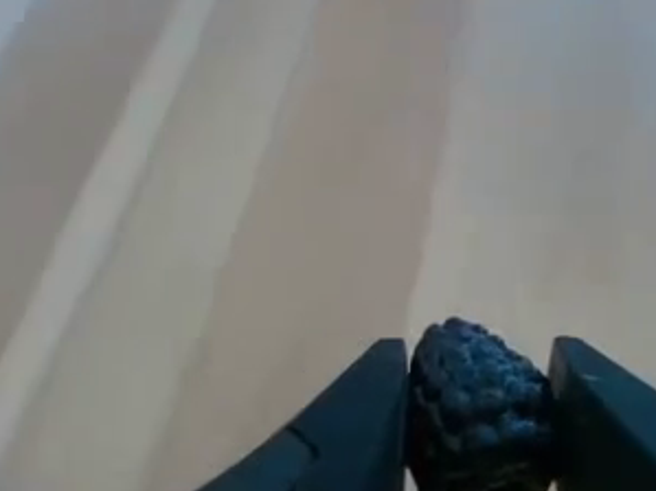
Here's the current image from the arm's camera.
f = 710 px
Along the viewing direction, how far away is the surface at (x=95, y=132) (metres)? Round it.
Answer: 0.21 metres.
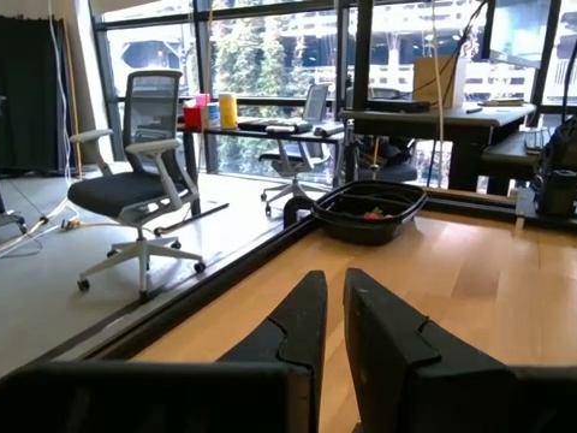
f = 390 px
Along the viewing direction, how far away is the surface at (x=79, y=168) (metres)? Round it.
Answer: 3.29 metres.
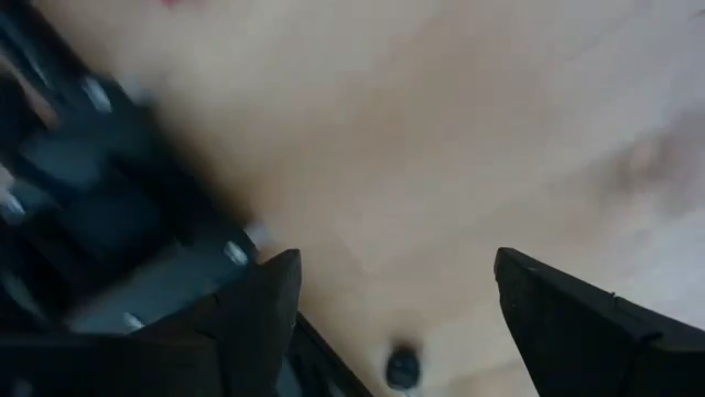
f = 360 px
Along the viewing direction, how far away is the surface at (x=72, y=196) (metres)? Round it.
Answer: 0.16 metres.
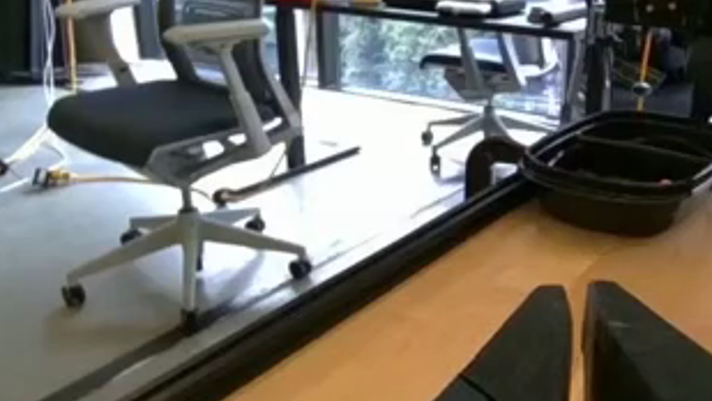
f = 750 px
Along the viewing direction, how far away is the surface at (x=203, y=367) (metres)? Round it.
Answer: 0.40 metres.
